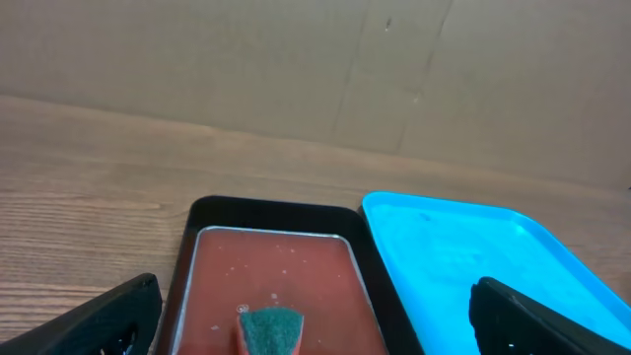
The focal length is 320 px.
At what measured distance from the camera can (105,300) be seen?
0.242 feet

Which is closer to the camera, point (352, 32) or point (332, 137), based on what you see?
point (352, 32)

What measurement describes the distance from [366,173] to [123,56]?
0.450 m

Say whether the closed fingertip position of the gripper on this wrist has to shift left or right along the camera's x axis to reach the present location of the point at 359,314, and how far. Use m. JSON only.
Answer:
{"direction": "right", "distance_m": 0.041}

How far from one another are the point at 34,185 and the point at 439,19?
634 mm

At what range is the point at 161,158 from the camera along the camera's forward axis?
0.458 m

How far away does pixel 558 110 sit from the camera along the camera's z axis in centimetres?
67.7

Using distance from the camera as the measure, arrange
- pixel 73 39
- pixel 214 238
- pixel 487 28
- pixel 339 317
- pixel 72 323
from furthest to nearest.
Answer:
1. pixel 487 28
2. pixel 73 39
3. pixel 214 238
4. pixel 339 317
5. pixel 72 323

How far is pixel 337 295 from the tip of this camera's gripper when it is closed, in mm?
232

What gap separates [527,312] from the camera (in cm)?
7.2

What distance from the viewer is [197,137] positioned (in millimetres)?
538

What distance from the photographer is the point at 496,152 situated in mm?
709

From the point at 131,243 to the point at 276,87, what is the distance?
0.366 m

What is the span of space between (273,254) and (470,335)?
208 mm

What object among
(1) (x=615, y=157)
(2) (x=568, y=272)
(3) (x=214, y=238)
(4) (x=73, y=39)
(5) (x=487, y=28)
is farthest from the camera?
(1) (x=615, y=157)

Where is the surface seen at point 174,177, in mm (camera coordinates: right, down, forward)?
(-190, -2, 427)

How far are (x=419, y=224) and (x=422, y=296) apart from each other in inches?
5.29

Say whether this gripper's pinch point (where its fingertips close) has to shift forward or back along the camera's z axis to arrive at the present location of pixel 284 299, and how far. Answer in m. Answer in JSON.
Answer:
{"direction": "forward", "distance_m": 0.197}

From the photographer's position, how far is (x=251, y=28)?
0.526 meters

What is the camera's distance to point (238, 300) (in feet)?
0.921

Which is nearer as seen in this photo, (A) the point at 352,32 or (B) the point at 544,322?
(B) the point at 544,322

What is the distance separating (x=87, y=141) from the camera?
453 millimetres

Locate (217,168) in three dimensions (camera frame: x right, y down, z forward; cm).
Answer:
(-14.5, -1.5, 46.9)

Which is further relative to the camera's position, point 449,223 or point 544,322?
point 449,223

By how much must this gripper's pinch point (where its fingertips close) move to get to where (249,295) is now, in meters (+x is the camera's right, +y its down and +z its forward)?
(-0.059, 0.072, 0.193)

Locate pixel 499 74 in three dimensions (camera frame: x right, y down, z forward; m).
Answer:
(0.356, -0.202, 0.620)

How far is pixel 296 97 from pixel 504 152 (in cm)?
48.2
